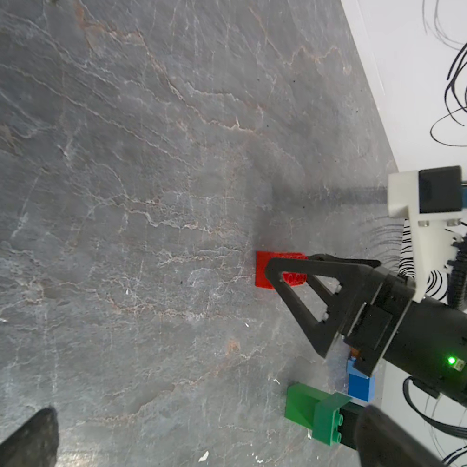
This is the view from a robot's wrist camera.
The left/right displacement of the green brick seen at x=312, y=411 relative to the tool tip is 11.5 centimetres right.
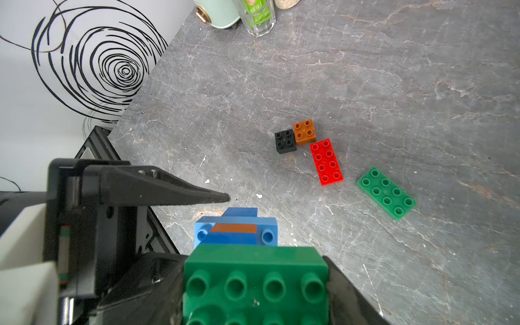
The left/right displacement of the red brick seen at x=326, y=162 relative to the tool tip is 10.8 centimetres right.
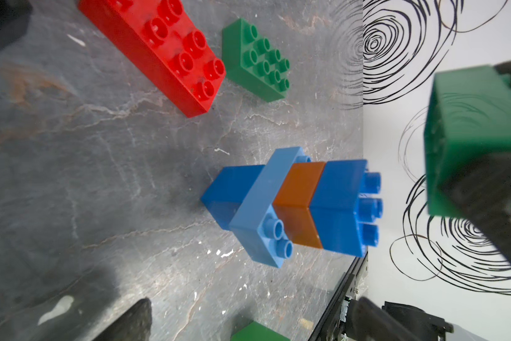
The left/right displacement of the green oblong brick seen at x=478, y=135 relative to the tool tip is 6.8 centimetres right.
